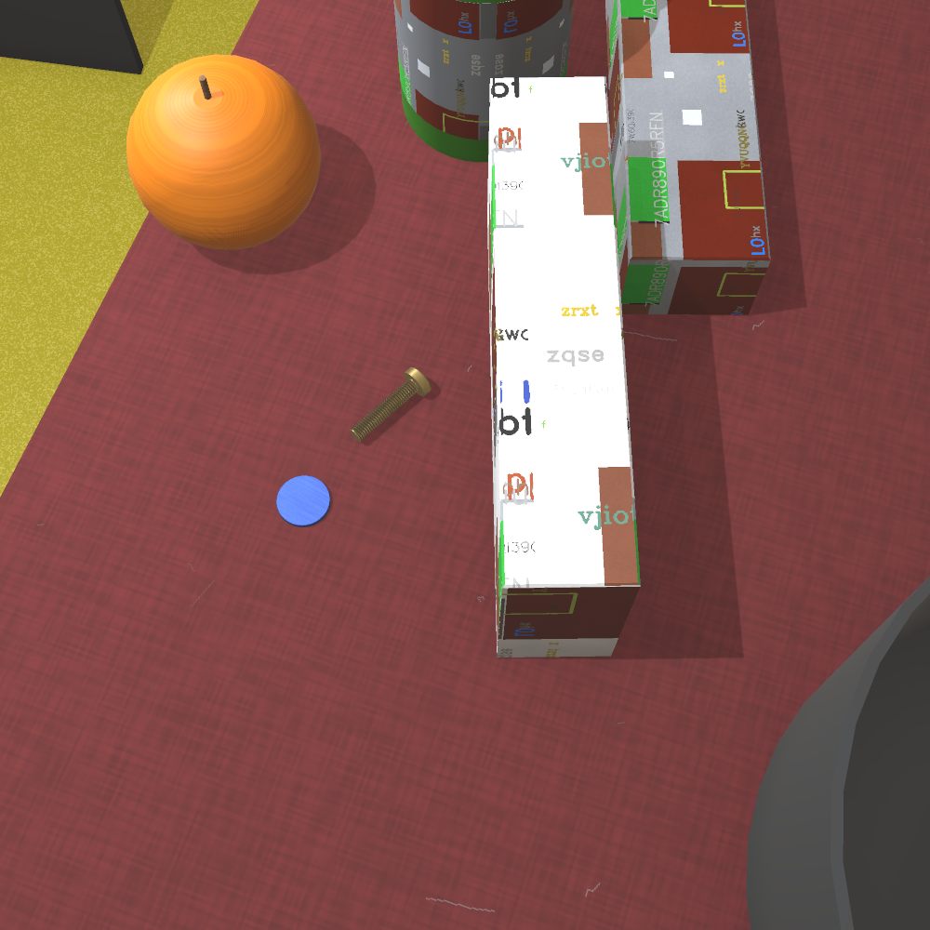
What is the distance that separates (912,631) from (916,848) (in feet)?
0.231

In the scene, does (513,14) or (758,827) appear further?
(513,14)

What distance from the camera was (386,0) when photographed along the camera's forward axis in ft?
1.794

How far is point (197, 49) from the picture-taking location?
5.298ft

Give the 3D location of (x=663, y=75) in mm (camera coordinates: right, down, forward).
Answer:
(76, -148, 480)

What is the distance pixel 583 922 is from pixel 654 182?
0.258 meters

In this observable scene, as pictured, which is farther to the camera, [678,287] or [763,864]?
[678,287]

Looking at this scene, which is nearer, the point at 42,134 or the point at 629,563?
the point at 629,563

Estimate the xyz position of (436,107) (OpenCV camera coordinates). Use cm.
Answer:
(-1.1, -13.9, 49.0)

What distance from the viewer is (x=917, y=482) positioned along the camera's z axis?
0.460 metres

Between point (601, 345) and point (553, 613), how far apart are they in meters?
0.083

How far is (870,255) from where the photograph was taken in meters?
0.497

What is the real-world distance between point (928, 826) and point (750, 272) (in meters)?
0.199

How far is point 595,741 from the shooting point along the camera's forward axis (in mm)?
425

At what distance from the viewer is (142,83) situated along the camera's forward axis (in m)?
1.595

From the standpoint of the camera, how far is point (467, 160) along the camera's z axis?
0.514 metres

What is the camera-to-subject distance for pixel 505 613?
383mm
